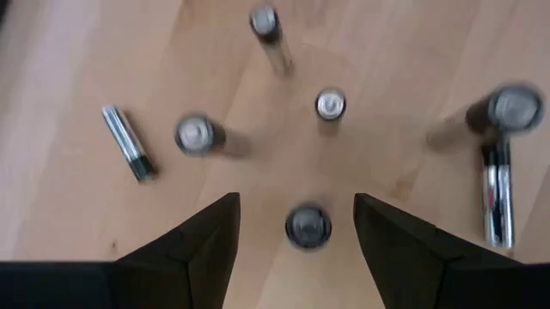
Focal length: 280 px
Q: Which way do you tap the silvery battery at pixel (331, 99), left or right in this view, to close the gap between it and the small battery at pixel (129, 142)?
A: left
Q: Turn the photo upside down with a half-turn. Is the small battery at pixel (129, 142) then to the left or right of the silvery battery at pixel (331, 99)?
A: right
